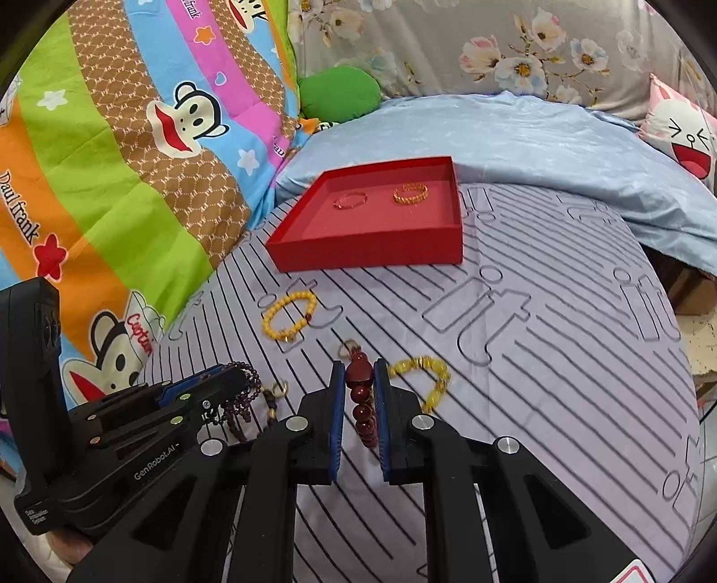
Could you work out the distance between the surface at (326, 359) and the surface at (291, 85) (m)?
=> 0.934 m.
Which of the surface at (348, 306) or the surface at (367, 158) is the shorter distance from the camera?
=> The surface at (348, 306).
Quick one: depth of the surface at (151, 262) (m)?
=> 0.365 m.
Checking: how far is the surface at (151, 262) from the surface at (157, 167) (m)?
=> 0.182 m.
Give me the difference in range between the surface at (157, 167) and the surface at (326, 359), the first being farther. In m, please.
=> 0.106 m.
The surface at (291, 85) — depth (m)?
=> 0.714 m.
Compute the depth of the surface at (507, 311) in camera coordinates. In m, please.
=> 0.237 m.
